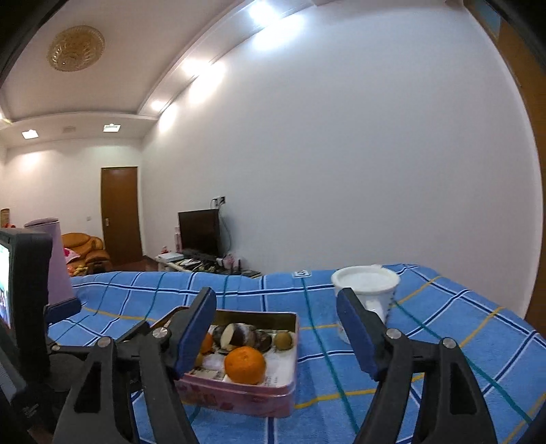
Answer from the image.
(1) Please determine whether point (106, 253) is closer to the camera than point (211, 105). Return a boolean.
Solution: False
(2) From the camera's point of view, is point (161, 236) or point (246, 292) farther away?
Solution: Point (161, 236)
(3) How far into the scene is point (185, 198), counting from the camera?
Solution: ~2.43 m
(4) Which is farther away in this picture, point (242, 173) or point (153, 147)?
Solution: Point (153, 147)
